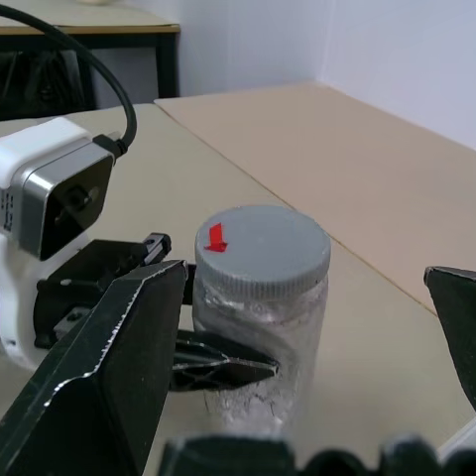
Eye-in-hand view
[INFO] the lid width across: 5 cm
